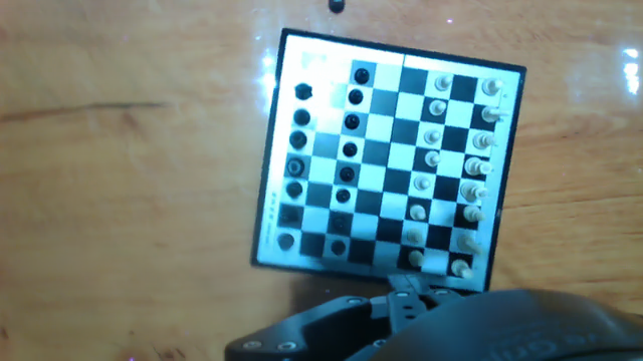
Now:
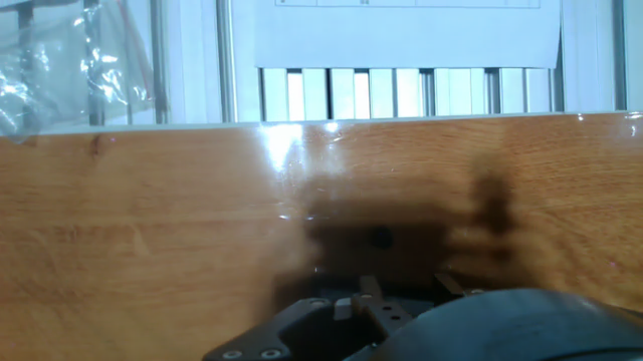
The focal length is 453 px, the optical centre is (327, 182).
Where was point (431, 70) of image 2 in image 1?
out of view
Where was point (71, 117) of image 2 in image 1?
out of view
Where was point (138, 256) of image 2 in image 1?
[149, 13]
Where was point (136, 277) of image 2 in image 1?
[148, 29]
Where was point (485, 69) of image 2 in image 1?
out of view
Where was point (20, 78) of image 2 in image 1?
out of view
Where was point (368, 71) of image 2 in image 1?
out of view
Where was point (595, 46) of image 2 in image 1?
out of view
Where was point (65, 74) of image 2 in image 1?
out of view
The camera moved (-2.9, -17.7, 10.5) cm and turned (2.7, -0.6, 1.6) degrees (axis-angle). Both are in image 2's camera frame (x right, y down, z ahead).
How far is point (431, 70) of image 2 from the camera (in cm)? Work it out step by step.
In image 1: out of view, so can't triangulate
Depth ~ 31.7 cm
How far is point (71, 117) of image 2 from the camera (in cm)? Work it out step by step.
In image 1: out of view, so can't triangulate
Depth ~ 30.8 cm
